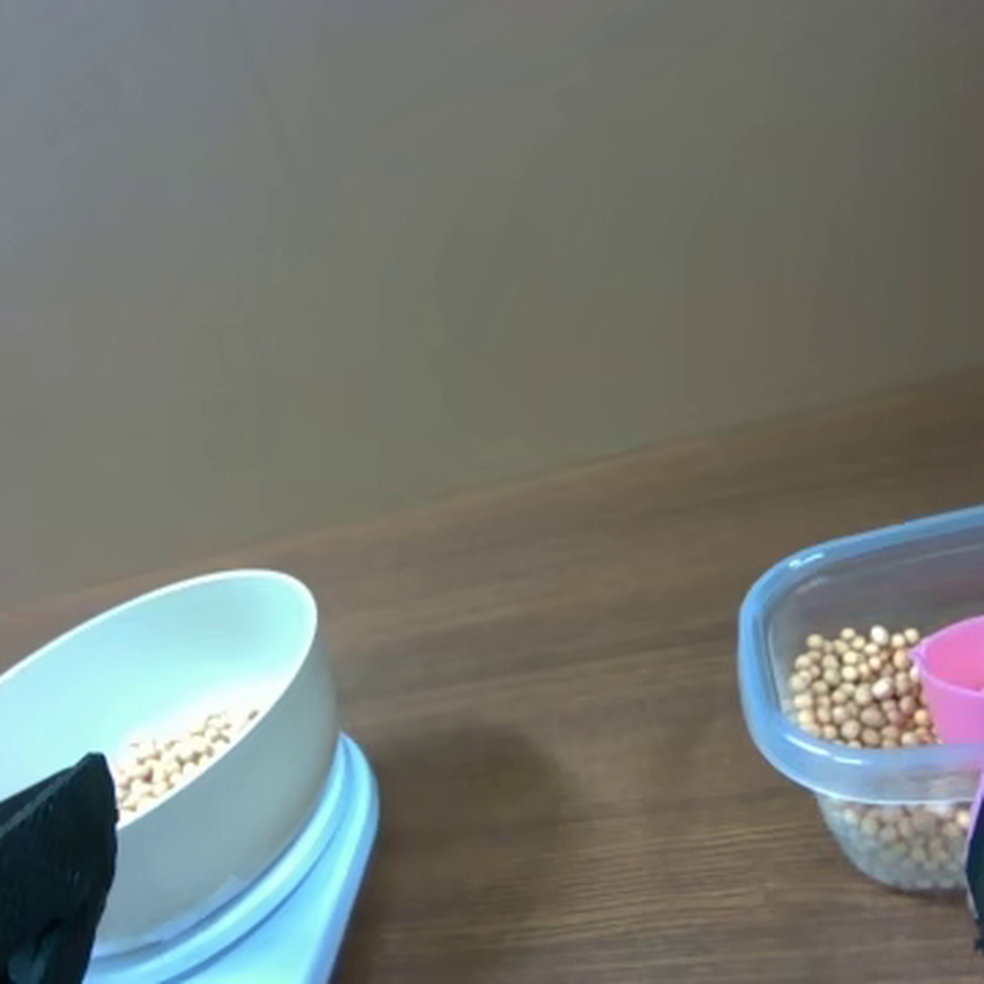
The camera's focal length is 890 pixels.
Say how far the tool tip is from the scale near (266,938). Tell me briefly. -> Around 26.5 cm to the scale near (266,938).
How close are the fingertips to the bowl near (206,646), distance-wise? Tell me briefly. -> I'd put it at 34.7 cm.
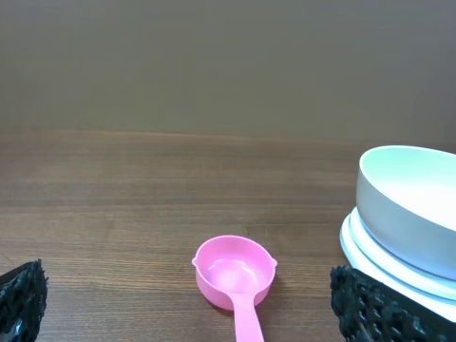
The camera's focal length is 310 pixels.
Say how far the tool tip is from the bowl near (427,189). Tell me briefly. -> Around 38.0 cm to the bowl near (427,189).
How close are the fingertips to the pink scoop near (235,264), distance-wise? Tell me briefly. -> I'd put it at 23.3 cm.
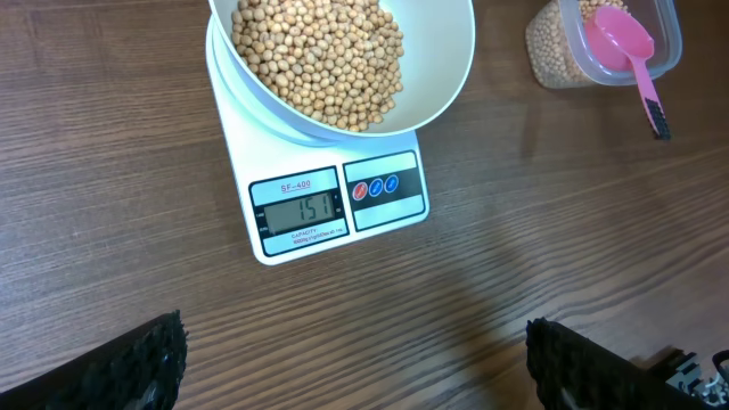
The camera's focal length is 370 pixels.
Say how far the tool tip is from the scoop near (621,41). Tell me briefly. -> Around 42.3 cm to the scoop near (621,41).
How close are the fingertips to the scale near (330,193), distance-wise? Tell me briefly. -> I'd put it at 19.7 cm.
